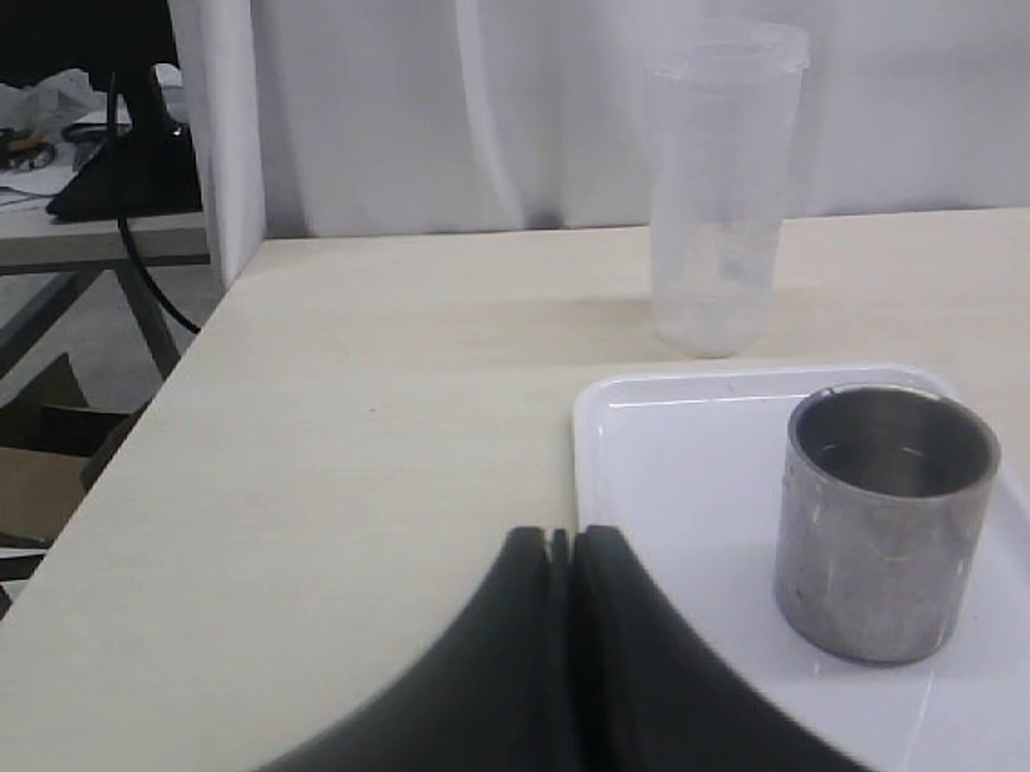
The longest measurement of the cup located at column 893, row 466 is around 10.2 cm.
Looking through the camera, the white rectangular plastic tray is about 30.7 cm away.
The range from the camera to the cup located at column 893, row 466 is 34.1 cm.
